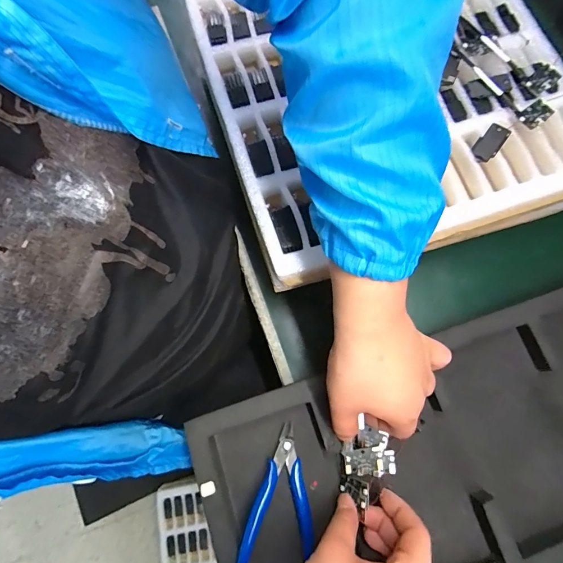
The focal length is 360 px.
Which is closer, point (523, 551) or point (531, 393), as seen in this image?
point (523, 551)

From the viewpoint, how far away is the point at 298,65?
0.19 meters

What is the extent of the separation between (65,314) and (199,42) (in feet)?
1.00

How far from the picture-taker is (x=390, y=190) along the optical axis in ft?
0.68

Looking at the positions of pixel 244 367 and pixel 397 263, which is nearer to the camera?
pixel 397 263

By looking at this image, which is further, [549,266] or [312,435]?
[549,266]

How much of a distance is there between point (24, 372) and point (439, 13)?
30.2 cm

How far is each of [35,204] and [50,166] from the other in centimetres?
2.8

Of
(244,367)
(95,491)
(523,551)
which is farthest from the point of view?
(95,491)

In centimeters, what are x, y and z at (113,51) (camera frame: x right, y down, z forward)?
(-9.1, -12.4, 19.2)

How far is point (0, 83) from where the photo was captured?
0.507 ft

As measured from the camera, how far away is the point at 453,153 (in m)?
0.34

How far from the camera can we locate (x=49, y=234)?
20.6cm

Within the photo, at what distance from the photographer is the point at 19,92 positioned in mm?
160

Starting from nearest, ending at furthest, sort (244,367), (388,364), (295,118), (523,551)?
(295,118) → (388,364) → (523,551) → (244,367)

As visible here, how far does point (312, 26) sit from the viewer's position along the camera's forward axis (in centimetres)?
18.3

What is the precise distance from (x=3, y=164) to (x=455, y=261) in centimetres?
39.7

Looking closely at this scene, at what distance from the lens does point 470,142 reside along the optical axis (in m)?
0.33

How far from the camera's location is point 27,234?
0.20 metres

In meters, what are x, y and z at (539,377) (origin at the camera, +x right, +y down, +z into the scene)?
(0.262, 0.097, 0.357)

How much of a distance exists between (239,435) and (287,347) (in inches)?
3.88

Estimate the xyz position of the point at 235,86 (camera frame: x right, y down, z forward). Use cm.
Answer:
(-4.6, -19.6, 35.5)

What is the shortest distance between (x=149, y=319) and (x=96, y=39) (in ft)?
0.61
